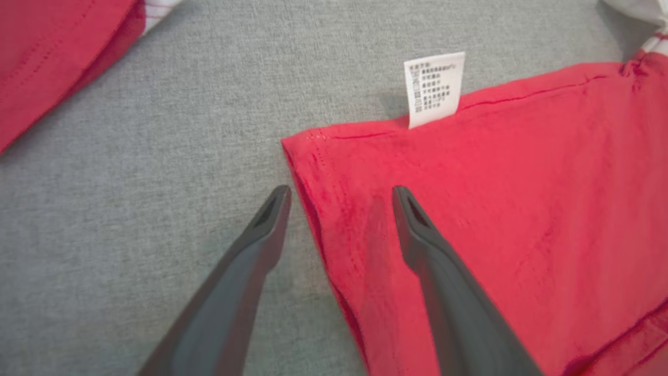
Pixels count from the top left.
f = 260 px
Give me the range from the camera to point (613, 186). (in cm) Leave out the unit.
14.5

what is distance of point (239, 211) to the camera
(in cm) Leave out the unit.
10.8

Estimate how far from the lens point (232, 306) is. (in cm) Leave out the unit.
6.2

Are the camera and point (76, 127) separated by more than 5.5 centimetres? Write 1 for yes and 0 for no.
1

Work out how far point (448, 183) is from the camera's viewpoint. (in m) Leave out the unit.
0.126

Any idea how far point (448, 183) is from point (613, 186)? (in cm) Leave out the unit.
11.2

